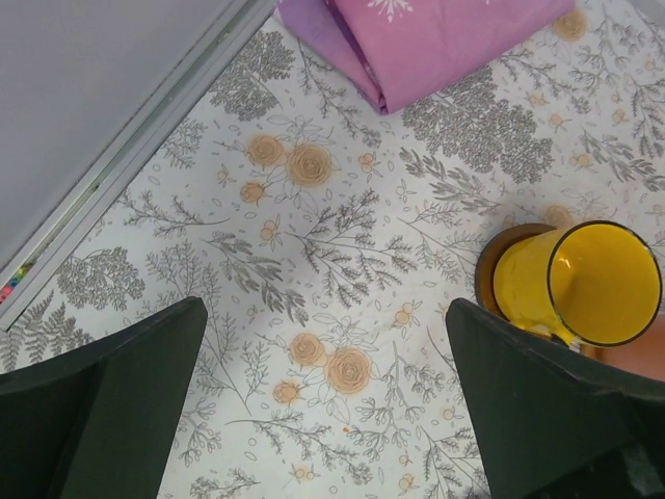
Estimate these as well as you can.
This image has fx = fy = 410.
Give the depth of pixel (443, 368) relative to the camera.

35.5 cm

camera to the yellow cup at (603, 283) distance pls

32.7 cm

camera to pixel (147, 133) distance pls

34.3 cm

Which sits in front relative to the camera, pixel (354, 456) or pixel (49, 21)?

pixel (49, 21)

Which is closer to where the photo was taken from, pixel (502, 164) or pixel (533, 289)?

pixel (533, 289)

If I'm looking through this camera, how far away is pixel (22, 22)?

21.4 cm

